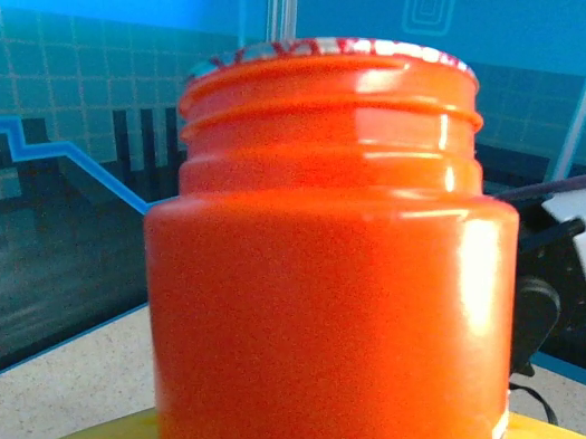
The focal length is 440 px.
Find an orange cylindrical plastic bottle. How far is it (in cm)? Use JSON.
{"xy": [330, 257], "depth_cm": 4.6}
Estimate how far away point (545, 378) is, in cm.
63.6
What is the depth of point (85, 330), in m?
0.642
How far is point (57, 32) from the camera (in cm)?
49.2
